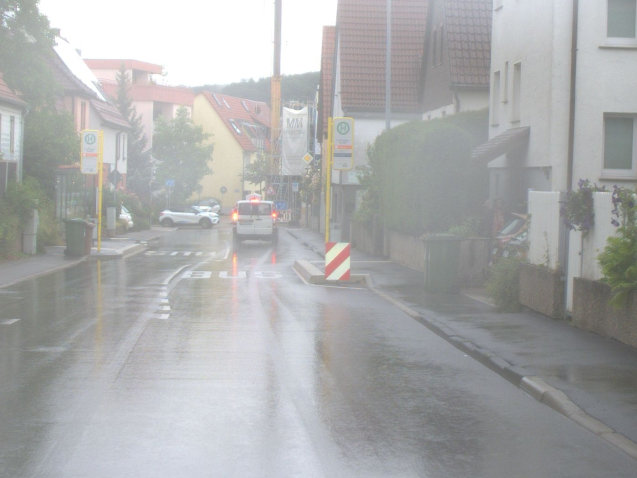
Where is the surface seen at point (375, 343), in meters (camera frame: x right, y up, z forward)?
(1.13, -2.08, 31.74)

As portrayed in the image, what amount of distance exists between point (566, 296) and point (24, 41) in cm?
4266

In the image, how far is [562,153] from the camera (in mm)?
32103

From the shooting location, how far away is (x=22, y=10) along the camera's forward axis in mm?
59671

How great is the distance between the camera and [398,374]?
104 ft

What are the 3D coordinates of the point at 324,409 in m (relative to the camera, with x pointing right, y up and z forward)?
(0.13, -3.37, 31.71)

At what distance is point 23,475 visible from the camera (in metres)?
8.87

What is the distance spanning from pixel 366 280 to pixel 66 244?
65.4 feet

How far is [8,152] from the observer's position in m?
45.9

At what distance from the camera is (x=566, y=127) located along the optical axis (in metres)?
31.8

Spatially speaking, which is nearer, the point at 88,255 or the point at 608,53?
the point at 608,53

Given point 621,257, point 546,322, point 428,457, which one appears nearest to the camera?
point 621,257

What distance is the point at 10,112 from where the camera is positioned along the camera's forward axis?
172 ft

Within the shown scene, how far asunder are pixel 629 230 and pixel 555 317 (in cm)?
372

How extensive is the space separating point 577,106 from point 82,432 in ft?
74.5

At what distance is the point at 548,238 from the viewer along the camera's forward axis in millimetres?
21655

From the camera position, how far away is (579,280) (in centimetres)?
1985

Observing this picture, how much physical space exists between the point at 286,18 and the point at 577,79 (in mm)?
5928

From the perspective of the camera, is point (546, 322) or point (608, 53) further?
point (608, 53)

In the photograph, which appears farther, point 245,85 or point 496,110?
point 496,110

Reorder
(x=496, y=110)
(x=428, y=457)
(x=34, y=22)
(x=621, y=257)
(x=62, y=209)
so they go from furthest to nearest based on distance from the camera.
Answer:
(x=34, y=22) > (x=62, y=209) > (x=496, y=110) > (x=428, y=457) > (x=621, y=257)

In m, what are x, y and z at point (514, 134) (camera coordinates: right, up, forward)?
(4.72, 2.50, 38.43)

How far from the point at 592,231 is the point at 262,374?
46.3 ft
